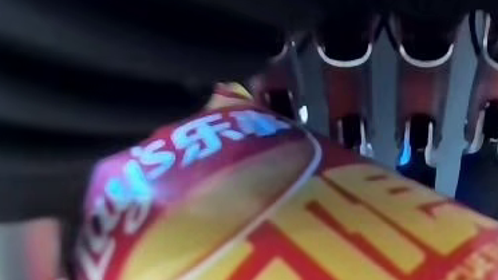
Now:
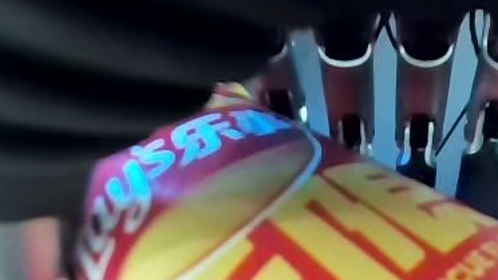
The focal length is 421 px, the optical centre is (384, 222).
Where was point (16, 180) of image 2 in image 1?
on the gripper
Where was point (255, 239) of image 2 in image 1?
moved
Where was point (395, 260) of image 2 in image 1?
moved
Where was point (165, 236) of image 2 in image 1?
moved
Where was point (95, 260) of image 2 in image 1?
moved
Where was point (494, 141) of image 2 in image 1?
on the gripper
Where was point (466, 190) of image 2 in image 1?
on the gripper
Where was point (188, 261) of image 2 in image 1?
moved
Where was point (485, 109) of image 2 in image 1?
on the gripper
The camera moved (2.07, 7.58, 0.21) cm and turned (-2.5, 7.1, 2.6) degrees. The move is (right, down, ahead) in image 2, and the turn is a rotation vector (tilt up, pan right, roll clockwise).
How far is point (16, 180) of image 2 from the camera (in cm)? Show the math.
In image 1: it moves with the camera, so can't triangulate
Estimated depth ≈ 6.1 cm
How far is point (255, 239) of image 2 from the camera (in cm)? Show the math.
In image 1: it moved, so can't triangulate
Estimated depth ≈ 7.5 cm
